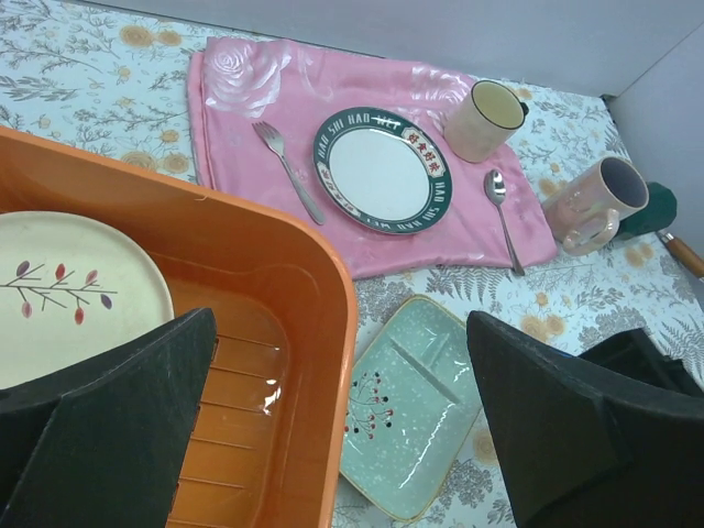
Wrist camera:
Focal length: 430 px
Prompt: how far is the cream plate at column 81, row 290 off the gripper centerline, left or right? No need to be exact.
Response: left 20 cm

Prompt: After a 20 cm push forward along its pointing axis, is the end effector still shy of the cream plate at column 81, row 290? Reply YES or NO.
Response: NO

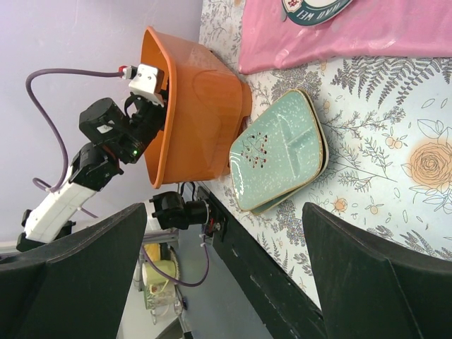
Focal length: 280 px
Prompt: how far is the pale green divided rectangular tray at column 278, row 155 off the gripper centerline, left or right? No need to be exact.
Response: right 8 cm

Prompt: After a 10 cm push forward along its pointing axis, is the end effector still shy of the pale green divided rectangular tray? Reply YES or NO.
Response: YES

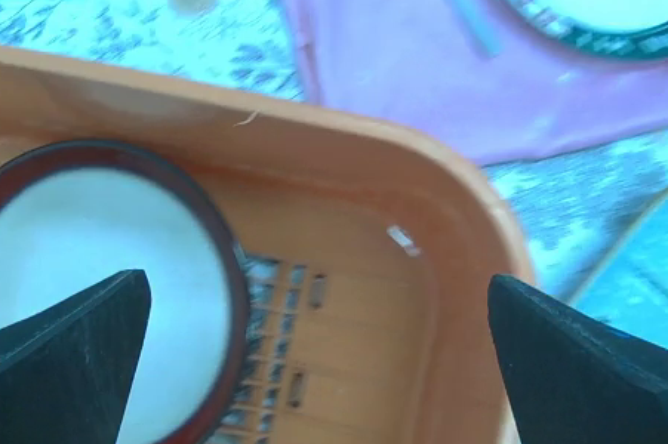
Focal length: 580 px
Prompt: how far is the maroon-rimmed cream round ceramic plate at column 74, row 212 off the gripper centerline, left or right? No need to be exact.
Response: left 15 cm

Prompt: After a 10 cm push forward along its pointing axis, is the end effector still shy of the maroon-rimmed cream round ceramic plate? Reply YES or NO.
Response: YES

